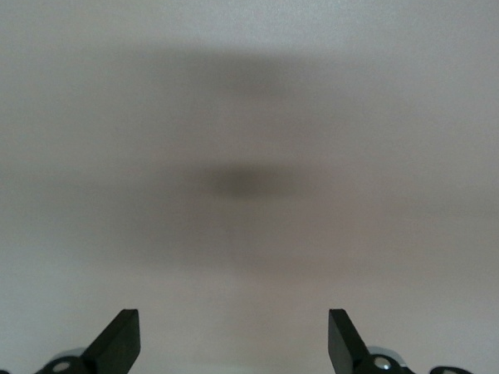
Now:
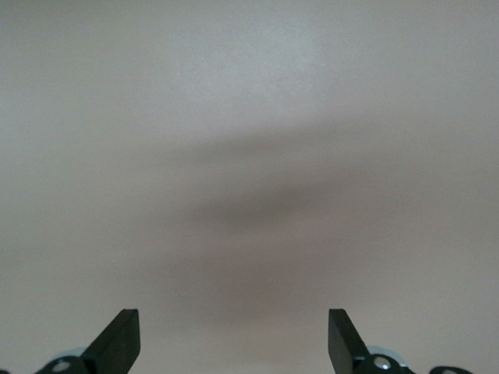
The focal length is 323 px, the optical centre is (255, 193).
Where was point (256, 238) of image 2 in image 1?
[335, 244]
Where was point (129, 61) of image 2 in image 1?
out of view
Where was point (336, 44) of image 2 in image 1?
out of view
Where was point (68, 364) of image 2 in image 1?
on the gripper
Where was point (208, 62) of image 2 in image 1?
out of view
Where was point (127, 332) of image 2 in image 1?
on the gripper
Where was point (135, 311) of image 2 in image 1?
on the gripper
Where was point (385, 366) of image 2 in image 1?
on the gripper
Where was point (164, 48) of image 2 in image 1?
out of view
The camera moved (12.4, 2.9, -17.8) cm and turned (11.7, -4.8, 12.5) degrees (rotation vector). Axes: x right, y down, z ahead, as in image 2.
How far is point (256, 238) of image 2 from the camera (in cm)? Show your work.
Same point in image 1: (335, 244)
Lens distortion: small
Without the rotation = (335, 244) rotated by (-11.7, 4.8, -12.5) degrees = (387, 293)
Shift in x = 387 - 256 = 131 px
Pixels from centre = 387 - 255 = 132 px
Depth = (focal length * move right - pixels from centre * move ahead) / shift = (323 * 12.4 - 132 * (-17.8)) / 131 = (4005.2 - (-2349.6)) / 131 = 6354.8 / 131 = 48.5 cm
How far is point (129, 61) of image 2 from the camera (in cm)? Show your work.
Same point in image 1: out of view, so can't triangulate
Depth ~ 40.9 cm
